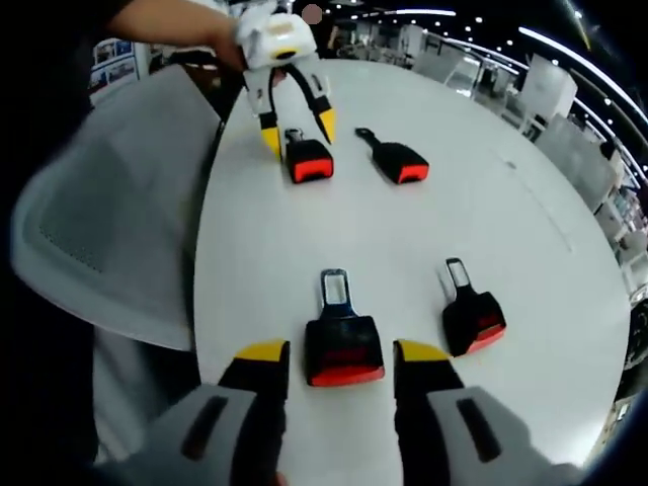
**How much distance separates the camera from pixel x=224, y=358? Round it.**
13 cm

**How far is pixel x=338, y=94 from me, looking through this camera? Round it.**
47 cm

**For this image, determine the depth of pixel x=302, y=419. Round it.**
11 cm

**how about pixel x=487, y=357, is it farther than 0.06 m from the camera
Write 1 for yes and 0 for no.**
1

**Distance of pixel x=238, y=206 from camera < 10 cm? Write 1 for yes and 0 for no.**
0

